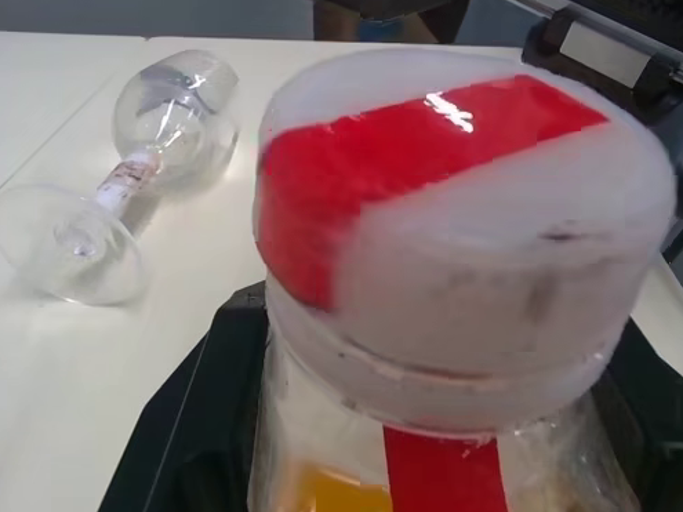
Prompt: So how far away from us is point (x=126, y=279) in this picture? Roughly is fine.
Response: around 29 cm

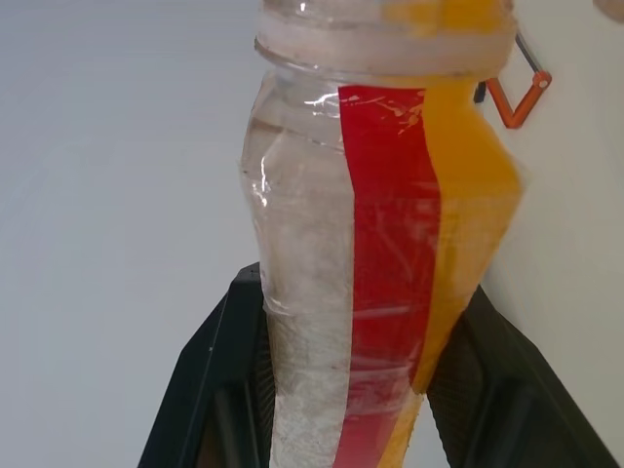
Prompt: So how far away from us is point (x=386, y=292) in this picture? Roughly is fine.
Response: around 6 cm

